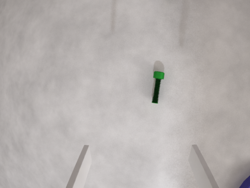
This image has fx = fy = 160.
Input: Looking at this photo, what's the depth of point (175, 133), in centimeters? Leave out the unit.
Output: 18.5
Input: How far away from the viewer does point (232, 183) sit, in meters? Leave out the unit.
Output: 0.163
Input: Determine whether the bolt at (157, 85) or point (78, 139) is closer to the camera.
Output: bolt at (157, 85)
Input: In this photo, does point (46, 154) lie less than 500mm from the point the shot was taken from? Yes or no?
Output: yes
